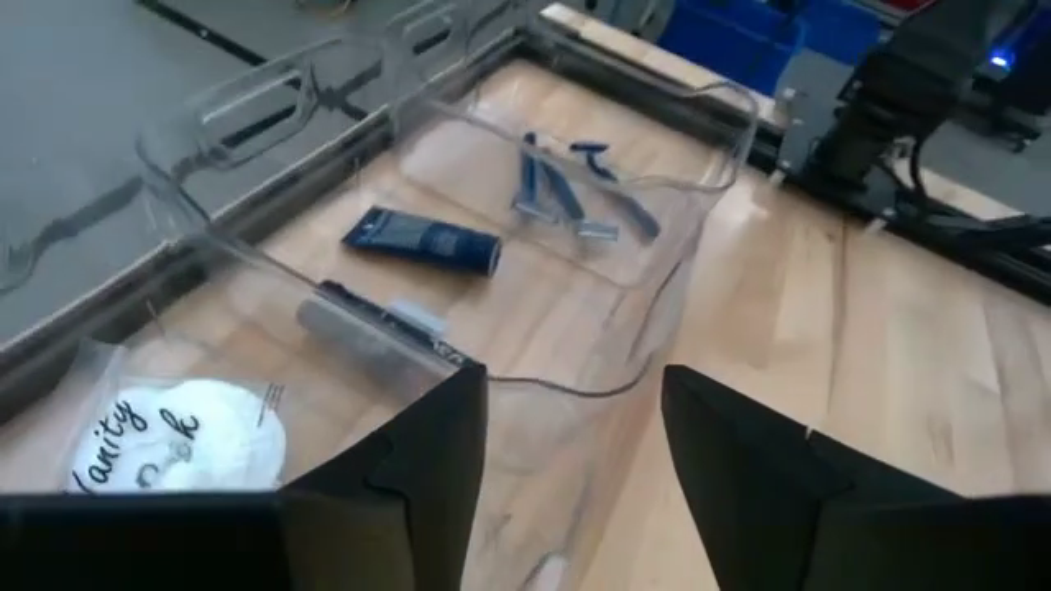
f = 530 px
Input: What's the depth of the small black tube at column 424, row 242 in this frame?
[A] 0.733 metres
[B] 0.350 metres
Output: B
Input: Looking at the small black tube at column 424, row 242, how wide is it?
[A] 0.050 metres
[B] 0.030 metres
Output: B
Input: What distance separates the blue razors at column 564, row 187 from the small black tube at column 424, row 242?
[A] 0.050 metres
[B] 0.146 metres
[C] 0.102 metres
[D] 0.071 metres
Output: B
